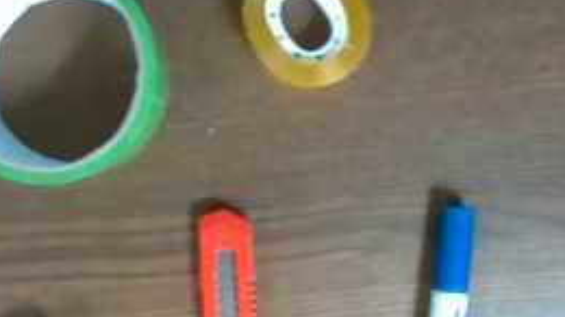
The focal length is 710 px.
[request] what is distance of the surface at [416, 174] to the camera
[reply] I'd estimate 32.8 centimetres.
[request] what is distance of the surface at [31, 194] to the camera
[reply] I'd estimate 31.8 centimetres.
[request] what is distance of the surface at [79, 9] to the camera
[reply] I'd estimate 31.6 centimetres.
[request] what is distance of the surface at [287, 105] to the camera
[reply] I'd estimate 32.3 centimetres.
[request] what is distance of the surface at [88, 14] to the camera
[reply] I'd estimate 31.6 centimetres.
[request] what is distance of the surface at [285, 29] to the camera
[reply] I'd estimate 32.2 centimetres.
